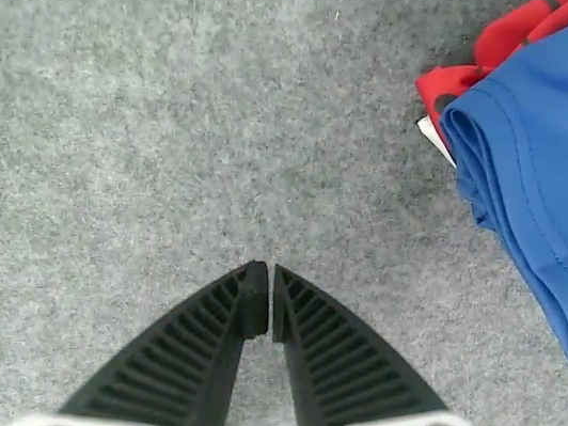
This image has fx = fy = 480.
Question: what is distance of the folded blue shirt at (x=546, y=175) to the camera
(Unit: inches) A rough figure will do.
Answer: 7 in or so.

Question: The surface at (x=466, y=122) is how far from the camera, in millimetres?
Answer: Looks like 178 mm.

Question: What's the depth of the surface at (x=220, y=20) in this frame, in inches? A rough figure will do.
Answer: Looks like 9 in.

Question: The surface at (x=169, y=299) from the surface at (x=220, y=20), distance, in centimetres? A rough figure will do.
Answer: 14 cm or so.

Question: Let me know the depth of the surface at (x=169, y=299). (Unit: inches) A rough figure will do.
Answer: 10 in or so.

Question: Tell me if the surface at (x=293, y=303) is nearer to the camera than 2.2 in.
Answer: No.

